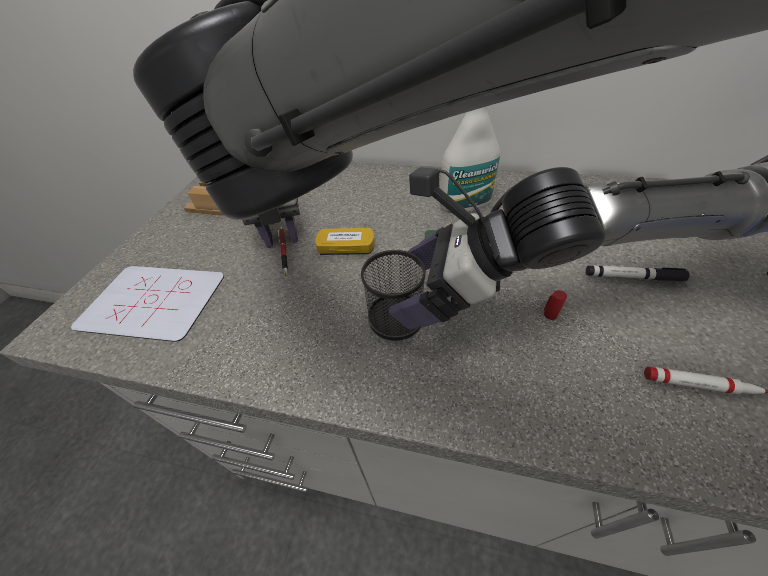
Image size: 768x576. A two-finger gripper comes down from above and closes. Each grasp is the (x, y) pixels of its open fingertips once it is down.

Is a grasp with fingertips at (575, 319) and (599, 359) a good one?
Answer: No

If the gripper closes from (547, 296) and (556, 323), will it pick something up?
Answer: Yes

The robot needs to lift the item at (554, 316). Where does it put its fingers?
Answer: [[537, 303], [567, 315]]

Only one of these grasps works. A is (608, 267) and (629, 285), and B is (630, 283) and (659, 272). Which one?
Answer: A

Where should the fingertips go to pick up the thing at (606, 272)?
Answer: [[638, 264], [652, 291]]

